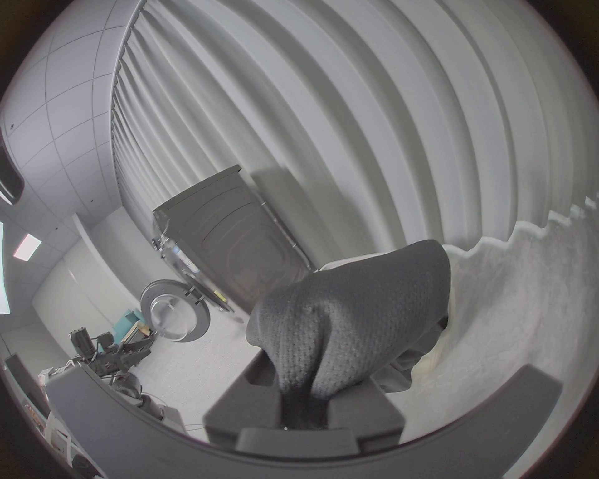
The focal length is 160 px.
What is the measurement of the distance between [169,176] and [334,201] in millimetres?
1347

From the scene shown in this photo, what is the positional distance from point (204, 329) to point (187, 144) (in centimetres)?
120.0

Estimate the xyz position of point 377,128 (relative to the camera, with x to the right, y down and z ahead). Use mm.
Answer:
(270, -386, 466)

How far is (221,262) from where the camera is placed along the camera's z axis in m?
0.516

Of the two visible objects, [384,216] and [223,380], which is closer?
[384,216]

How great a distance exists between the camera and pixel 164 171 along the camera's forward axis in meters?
1.067

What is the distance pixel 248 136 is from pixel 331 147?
16.55 inches

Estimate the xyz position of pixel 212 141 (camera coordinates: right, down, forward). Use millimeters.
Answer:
(-500, -557, 771)

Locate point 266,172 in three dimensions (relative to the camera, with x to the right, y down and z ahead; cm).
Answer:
(-16.6, -33.3, 76.8)

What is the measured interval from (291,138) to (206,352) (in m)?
1.621

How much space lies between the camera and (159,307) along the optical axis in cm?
73.3

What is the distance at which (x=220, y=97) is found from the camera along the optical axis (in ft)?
1.967

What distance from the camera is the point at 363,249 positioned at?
33.25 inches

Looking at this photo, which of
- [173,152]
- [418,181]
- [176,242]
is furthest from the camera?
[173,152]

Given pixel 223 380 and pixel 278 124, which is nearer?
pixel 278 124

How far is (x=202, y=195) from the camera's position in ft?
1.669

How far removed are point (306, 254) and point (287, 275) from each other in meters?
0.244

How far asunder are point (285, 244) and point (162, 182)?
133.5cm

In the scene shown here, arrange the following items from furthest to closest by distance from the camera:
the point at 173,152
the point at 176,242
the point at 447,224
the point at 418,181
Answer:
the point at 173,152 > the point at 447,224 > the point at 418,181 > the point at 176,242

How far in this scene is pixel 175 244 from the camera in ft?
1.373

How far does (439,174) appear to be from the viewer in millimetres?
475

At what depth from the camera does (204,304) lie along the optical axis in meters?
0.835

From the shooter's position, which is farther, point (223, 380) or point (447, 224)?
point (223, 380)
